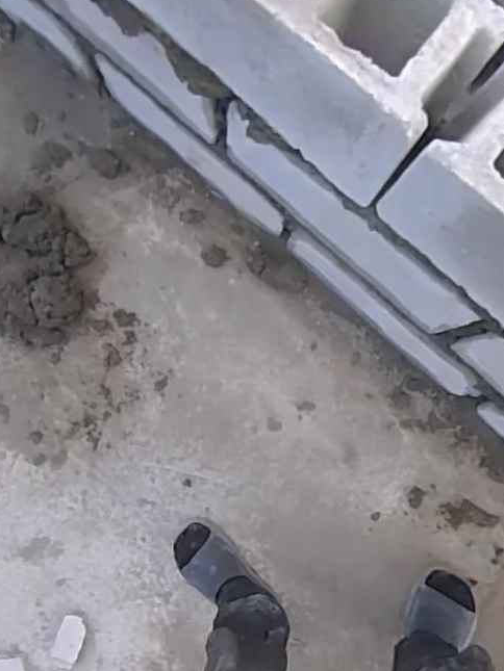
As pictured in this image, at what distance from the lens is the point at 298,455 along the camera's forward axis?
3.661 ft

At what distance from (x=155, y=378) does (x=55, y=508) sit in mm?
316

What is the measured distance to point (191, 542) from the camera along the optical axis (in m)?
1.056

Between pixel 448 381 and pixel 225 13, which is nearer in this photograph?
pixel 225 13

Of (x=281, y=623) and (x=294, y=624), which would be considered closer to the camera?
(x=281, y=623)

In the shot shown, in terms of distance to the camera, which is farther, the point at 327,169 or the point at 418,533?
the point at 418,533

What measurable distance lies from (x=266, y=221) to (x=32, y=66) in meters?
0.544

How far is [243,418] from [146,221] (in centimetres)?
41.1

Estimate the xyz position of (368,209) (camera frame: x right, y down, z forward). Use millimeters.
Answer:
(122, -133, 711)

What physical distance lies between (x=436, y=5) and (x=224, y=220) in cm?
63.9

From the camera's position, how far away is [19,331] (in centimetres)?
106.6

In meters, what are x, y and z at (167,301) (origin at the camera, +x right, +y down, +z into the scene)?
(-0.166, -0.057, 1.118)

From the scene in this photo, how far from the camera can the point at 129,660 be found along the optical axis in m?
1.057

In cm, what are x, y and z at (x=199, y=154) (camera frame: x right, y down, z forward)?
(-9.5, -28.9, 101.8)

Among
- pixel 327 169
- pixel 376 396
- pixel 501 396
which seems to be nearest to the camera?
pixel 327 169

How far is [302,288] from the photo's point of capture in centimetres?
113.7

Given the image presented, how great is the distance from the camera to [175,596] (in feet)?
3.535

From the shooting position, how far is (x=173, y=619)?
107.6cm

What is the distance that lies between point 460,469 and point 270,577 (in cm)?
40.0

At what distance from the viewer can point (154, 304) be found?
1116mm

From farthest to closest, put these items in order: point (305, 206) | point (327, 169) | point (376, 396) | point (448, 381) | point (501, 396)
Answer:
point (376, 396) > point (448, 381) > point (501, 396) > point (305, 206) > point (327, 169)

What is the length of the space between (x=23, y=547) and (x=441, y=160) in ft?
3.137

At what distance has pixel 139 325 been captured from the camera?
110.9 cm
